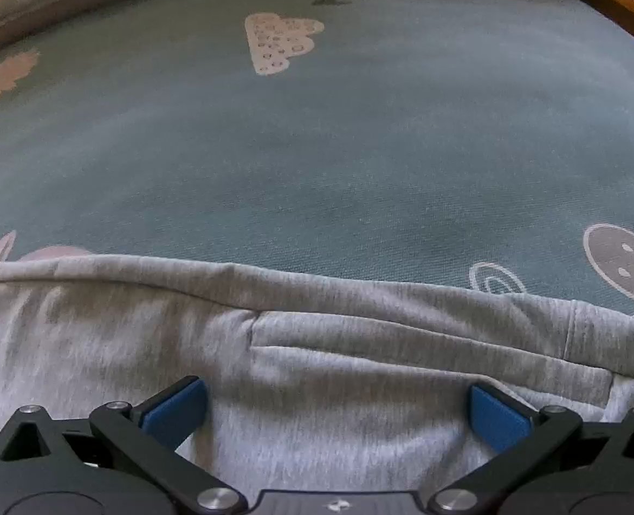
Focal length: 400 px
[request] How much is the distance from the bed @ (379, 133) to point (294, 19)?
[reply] 193mm
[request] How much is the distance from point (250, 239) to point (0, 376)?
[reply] 138mm
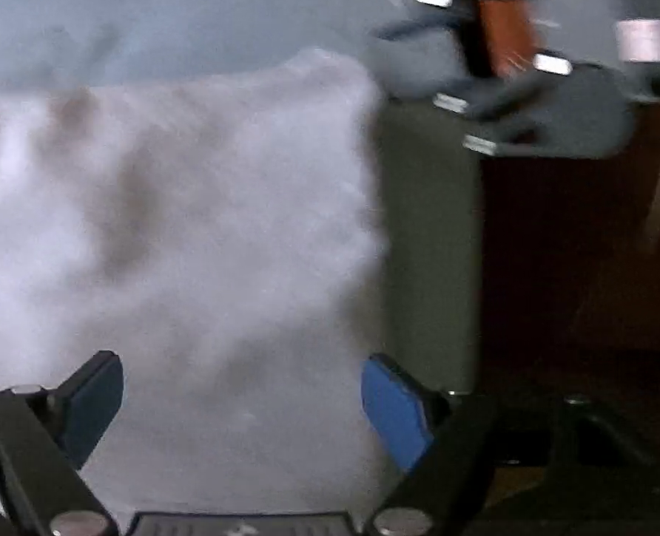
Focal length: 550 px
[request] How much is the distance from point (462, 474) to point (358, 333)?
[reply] 138mm
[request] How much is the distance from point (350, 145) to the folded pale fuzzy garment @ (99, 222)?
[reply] 122mm
